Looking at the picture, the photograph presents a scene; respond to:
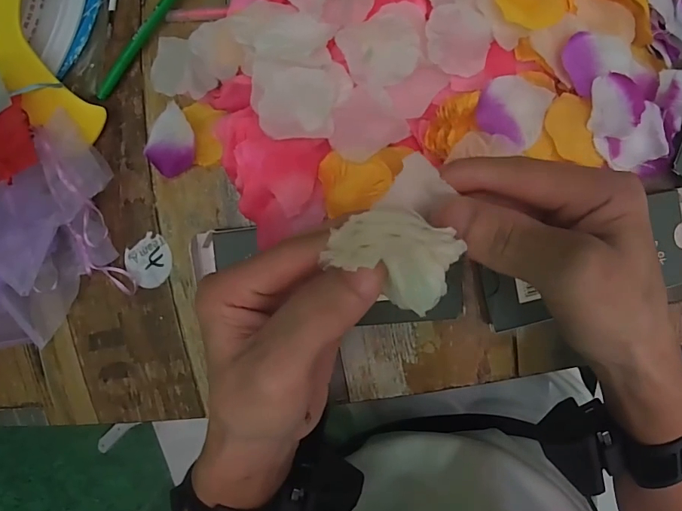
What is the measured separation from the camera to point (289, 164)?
25.5cm

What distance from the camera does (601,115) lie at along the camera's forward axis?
9.11 inches

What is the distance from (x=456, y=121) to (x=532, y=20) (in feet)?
0.25

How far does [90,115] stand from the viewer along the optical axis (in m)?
0.29

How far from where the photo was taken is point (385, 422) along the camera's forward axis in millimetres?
364

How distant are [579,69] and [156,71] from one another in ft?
0.89

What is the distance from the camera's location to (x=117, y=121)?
29.7cm

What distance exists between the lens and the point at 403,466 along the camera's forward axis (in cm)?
28.2

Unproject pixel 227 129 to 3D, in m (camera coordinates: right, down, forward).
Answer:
(-0.071, -0.078, 0.272)

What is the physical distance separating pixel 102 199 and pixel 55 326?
108mm

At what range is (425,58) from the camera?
23.7cm

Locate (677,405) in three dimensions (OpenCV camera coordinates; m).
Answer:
(0.152, 0.066, 0.162)

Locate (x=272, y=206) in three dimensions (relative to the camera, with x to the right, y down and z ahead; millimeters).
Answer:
(-40, -29, 266)

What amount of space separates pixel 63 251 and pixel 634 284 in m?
0.36

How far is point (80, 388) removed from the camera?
12.80 inches

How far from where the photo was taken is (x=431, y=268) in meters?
0.16
